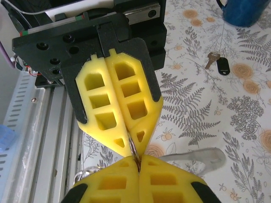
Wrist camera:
**Question:** How far across, left or right, is the black-headed key near (x=218, y=64) from the jaws, in cm? Return JSON. Use signs: + is left.
**Answer:** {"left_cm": -17.1}

**Question:** Determine if the end effector, advanced 52 centimetres along its pointing direction, would still be short of the black-headed key near (x=218, y=64). Return JSON.
**Answer:** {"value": false}

